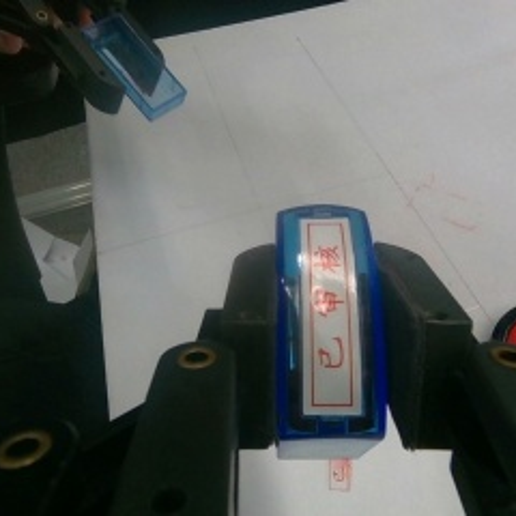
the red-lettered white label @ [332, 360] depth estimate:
8.6 centimeters
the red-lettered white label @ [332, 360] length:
3.8 centimeters
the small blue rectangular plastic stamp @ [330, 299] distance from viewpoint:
9.0 centimeters
